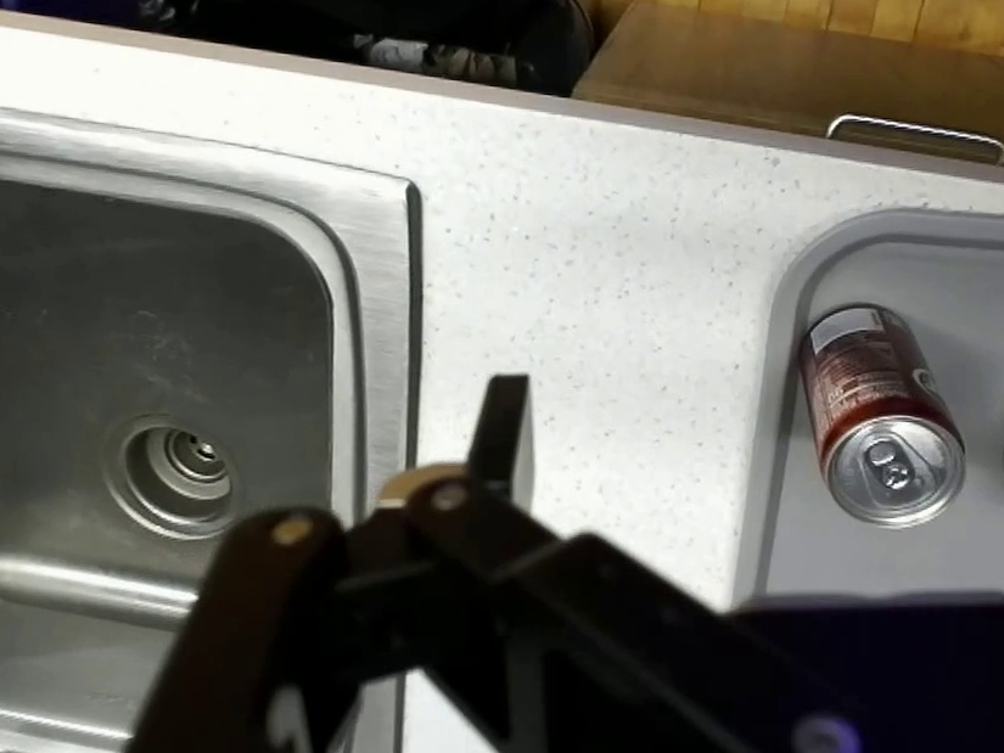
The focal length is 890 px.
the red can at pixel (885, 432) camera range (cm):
35.0
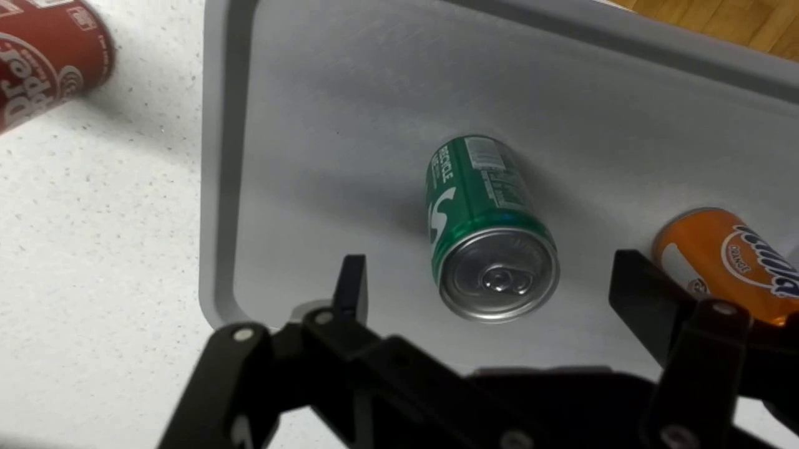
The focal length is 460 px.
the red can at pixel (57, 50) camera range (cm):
21.4
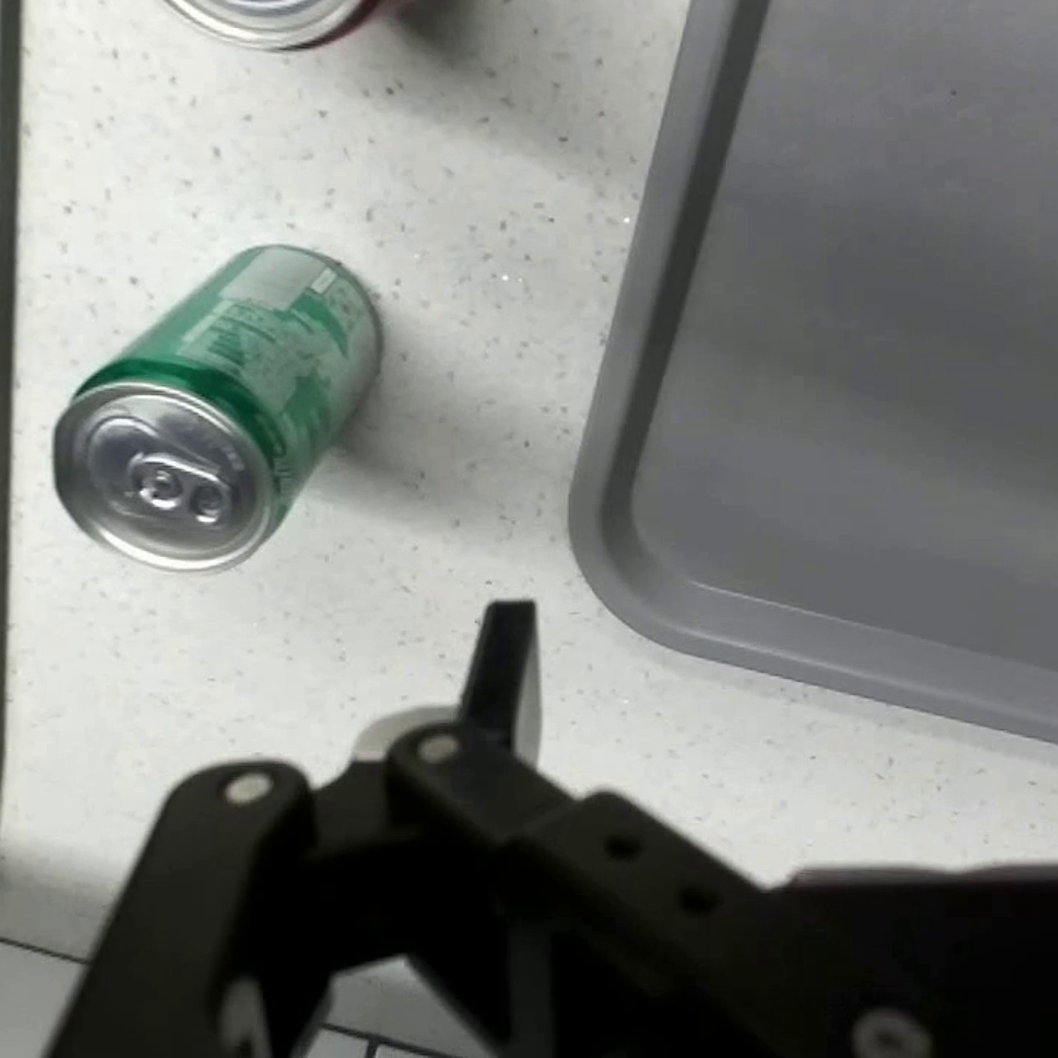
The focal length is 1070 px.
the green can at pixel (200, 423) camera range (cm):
25.2
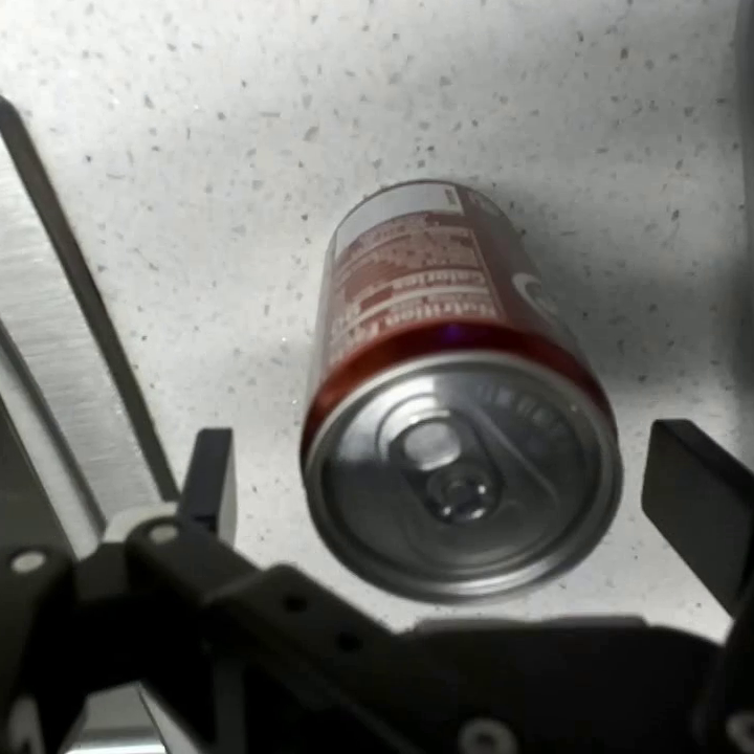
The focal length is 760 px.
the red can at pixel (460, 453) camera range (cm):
12.8
